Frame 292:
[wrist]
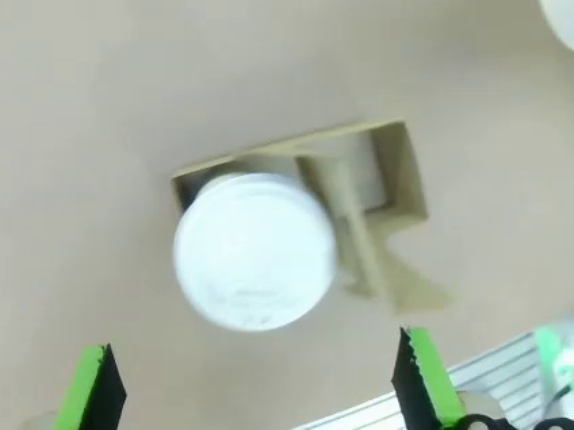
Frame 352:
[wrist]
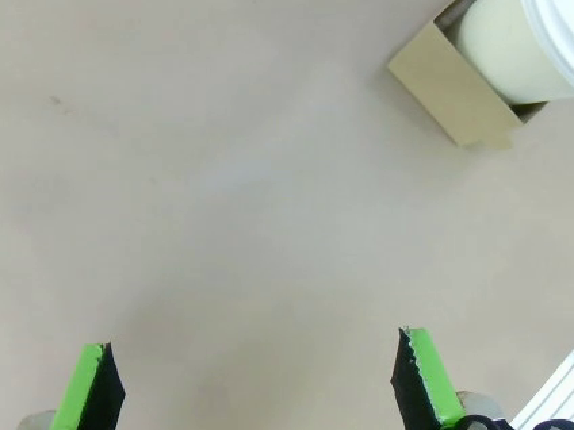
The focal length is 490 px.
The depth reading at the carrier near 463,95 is 0.29 m.
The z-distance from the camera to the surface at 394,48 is 0.36 m.
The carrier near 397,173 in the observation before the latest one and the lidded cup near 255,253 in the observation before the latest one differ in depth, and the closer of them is the lidded cup.
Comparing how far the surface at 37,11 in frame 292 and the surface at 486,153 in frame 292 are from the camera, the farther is the surface at 486,153 in frame 292.
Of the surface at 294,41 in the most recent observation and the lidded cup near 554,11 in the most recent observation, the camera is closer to the lidded cup near 554,11 in the most recent observation.
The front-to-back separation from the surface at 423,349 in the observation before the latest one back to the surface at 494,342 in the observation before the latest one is 0.39 m.
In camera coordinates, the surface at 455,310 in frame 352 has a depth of 0.36 m.
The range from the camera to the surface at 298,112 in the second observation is 0.35 m.
